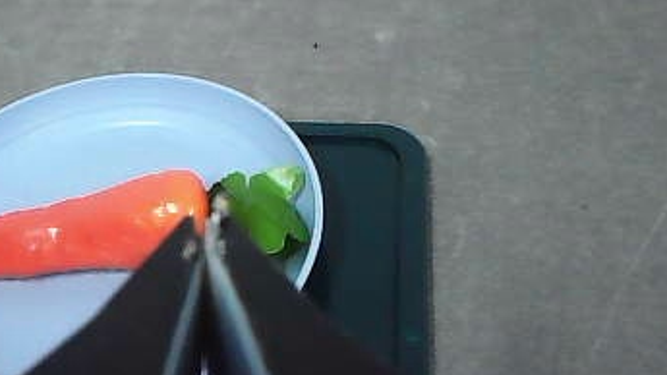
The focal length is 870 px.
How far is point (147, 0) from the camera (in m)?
0.584
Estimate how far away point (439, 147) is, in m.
0.442
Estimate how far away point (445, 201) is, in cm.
41.4
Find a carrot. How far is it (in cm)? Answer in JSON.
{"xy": [57, 229], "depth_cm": 38.1}
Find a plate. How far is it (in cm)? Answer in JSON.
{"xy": [57, 134], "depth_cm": 45.9}
